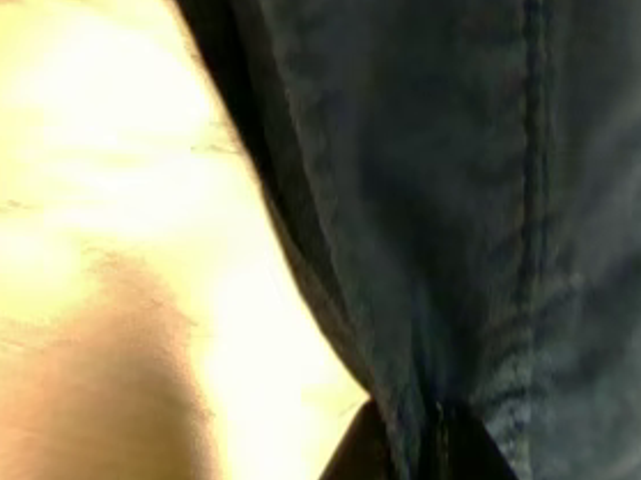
Prompt: For point (543, 386) and point (194, 44), whose distance to the camera is larger?
Response: I'd go with point (543, 386).

Prompt: For point (33, 136) and point (297, 311), whose distance to the camera is larger?
Response: I'd go with point (297, 311).

Prompt: For point (607, 134) and point (93, 423), whose distance to the camera is larger?
Response: I'd go with point (93, 423).

Prompt: How far away from the viewer does point (547, 398) sit in cm?
Response: 20.5 centimeters, roughly.

